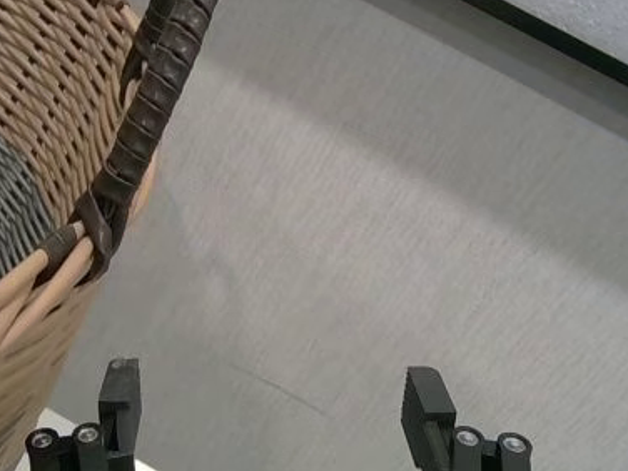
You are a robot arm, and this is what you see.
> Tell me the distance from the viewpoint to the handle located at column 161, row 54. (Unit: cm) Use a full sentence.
From where the picture was taken, the handle located at column 161, row 54 is about 19.6 centimetres away.
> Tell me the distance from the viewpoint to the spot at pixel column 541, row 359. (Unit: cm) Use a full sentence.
From where the picture was taken, the spot at pixel column 541, row 359 is about 55.5 centimetres away.
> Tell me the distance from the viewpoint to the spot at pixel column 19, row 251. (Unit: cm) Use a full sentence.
From where the picture was taken, the spot at pixel column 19, row 251 is about 37.2 centimetres away.
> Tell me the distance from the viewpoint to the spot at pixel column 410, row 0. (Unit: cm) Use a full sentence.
From where the picture was taken, the spot at pixel column 410, row 0 is about 46.4 centimetres away.
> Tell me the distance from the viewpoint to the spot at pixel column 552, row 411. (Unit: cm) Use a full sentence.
From where the picture was taken, the spot at pixel column 552, row 411 is about 57.1 centimetres away.
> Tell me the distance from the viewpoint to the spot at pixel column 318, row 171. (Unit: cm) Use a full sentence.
From where the picture was taken, the spot at pixel column 318, row 171 is about 51.8 centimetres away.
